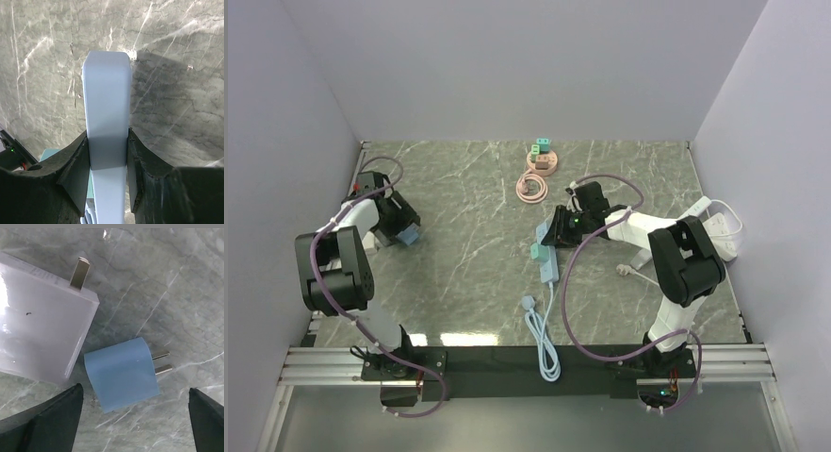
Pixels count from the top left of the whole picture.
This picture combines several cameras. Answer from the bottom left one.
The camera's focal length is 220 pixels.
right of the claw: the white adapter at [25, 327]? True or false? false
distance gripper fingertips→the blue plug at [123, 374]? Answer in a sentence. The blue plug at [123, 374] lies roughly 1.6 centimeters from the fingertips.
